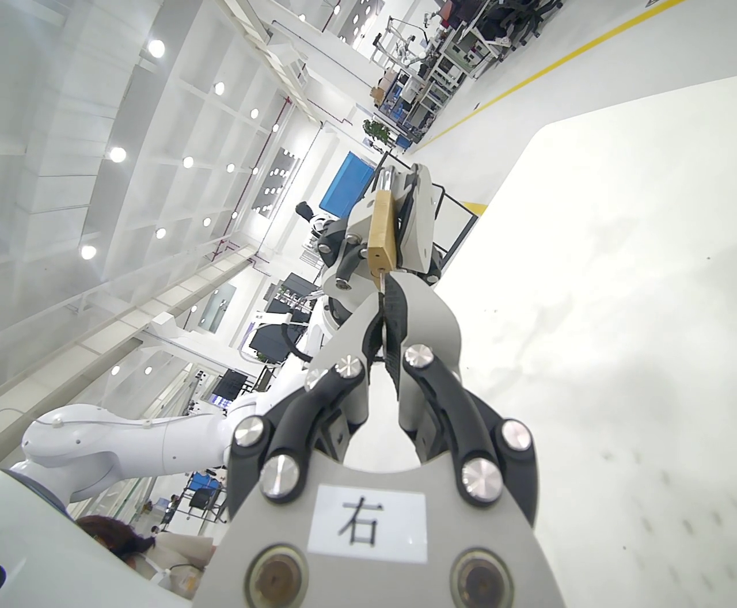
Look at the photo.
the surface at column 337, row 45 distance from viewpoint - 4.5 m
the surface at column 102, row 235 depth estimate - 3.2 m
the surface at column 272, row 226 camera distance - 5.9 m
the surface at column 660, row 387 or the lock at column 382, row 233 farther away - the surface at column 660, row 387
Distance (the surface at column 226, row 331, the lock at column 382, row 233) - 6.5 m
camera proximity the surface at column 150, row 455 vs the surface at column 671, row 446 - the surface at column 671, row 446
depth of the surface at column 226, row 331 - 5.7 m
